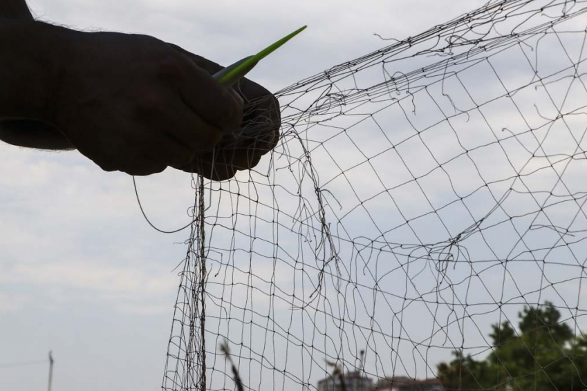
Where along the depth axis is the green netting needle, counting from the camera?

67.9 cm.

